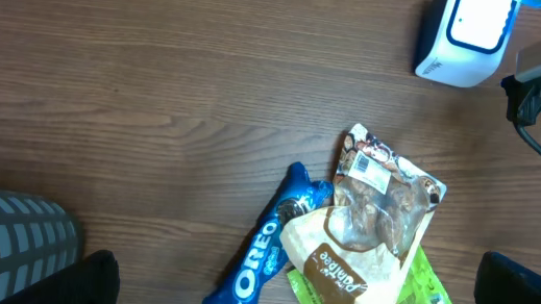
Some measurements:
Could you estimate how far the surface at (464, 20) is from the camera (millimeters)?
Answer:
It's 385 millimeters away.
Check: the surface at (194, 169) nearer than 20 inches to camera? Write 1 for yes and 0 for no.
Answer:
1
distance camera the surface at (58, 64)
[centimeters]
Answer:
Close to 42.5 centimeters.
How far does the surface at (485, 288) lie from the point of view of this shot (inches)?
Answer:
Approximately 3.2 inches.
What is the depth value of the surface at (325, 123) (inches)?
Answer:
Its depth is about 17.2 inches.
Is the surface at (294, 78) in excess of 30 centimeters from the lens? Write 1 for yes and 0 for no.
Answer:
1
